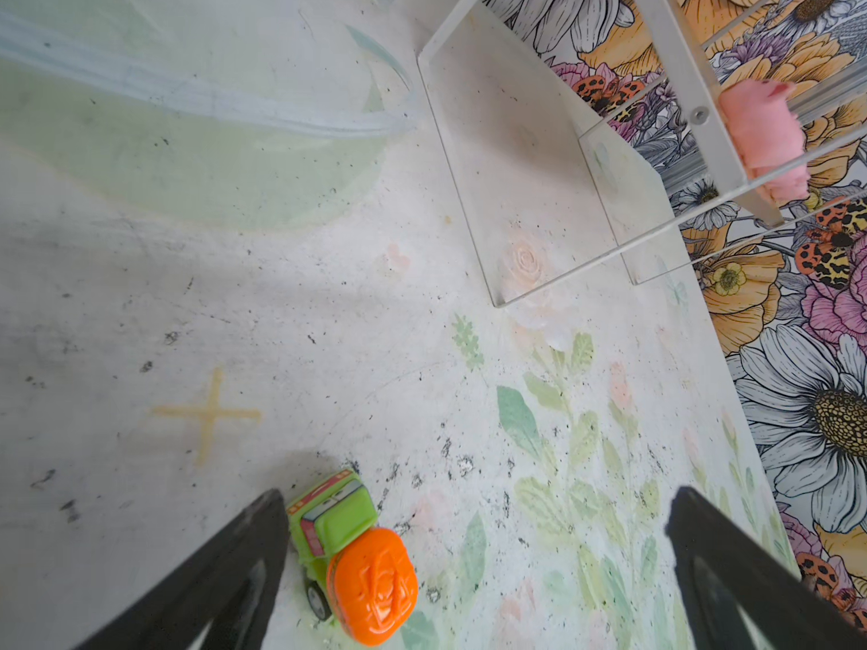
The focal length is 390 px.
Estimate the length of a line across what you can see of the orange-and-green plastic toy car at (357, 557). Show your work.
True size ≈ 3.9 cm
Edge pixels: (307, 591), (395, 533)
Apparent size = √((395 − 307)² + (591 − 533)²) = 105 px
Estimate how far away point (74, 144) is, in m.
0.138
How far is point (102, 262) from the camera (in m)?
0.133
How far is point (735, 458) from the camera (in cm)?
55.9
